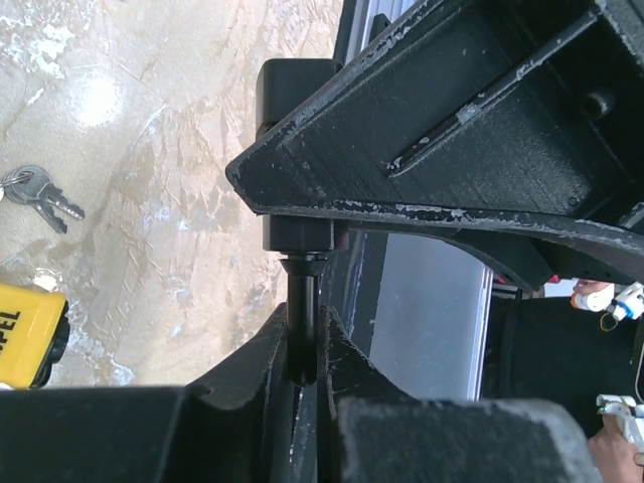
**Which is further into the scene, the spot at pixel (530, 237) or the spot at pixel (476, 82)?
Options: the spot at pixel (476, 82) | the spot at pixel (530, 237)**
the spot at pixel (530, 237)

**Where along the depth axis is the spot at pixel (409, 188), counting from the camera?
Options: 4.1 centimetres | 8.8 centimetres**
8.8 centimetres

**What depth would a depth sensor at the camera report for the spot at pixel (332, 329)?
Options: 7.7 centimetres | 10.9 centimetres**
10.9 centimetres

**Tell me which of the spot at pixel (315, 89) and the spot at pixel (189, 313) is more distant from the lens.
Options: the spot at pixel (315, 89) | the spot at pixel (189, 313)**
the spot at pixel (189, 313)

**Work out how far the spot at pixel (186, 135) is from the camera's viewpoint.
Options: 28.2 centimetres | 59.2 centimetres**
28.2 centimetres

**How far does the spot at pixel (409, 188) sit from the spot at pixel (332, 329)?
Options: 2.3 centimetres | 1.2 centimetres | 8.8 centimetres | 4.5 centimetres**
4.5 centimetres

